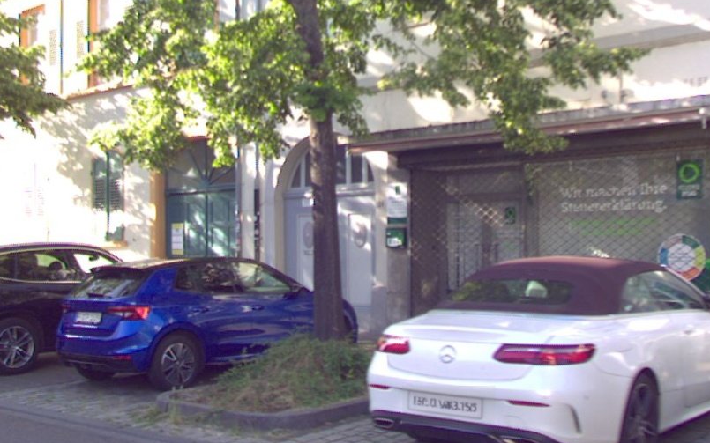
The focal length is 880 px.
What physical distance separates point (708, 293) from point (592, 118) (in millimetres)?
4043

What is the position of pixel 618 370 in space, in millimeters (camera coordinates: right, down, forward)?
(1671, 923, 5629)

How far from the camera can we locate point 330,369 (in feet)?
29.1

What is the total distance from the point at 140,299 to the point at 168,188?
10.3m

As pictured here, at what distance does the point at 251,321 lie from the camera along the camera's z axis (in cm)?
1029

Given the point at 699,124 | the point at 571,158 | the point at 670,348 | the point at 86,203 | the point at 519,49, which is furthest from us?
the point at 86,203

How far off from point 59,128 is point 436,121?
1118 centimetres

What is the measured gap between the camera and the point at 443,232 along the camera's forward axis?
47.6ft

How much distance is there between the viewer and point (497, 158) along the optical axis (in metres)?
13.6

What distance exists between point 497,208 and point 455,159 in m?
1.24

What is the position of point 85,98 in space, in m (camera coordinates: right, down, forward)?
(-6.40, -2.83, 20.73)

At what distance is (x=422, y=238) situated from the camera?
48.2 ft

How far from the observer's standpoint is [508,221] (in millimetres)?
14364

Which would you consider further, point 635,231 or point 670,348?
point 635,231

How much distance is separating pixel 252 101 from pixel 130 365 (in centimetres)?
471

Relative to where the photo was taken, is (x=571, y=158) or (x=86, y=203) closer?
(x=571, y=158)

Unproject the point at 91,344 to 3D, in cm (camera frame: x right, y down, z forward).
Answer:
(-286, 130, 940)

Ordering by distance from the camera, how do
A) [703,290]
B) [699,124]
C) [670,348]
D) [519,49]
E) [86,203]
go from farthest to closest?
[86,203] > [699,124] > [519,49] > [703,290] > [670,348]

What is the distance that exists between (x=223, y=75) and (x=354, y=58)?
2073 millimetres

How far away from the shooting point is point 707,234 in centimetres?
1187

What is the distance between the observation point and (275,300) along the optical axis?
10636 millimetres

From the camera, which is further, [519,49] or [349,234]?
[349,234]

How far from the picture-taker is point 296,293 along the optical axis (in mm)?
10875
